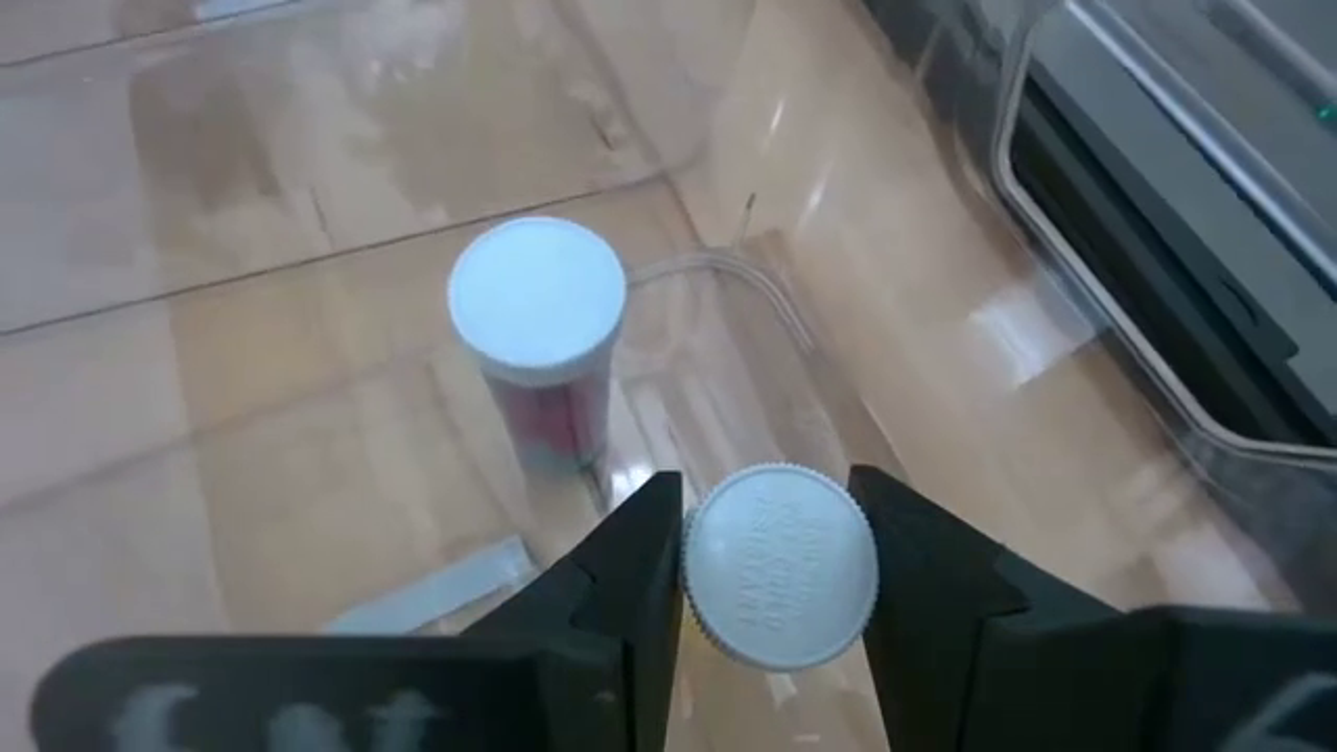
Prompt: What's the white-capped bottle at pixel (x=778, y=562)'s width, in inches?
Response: The estimated width of the white-capped bottle at pixel (x=778, y=562) is 1.0 inches.

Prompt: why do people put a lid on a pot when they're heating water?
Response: so it boils faster

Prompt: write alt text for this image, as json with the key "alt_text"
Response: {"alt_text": "a black gripper holding a white-capped container, with a second white-capped container on a glossy tan surface"}

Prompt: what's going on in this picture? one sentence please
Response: a black gripper is holding a container by its ridged white cap, with another white-capped container standing nearby on a shiny, tan surface.

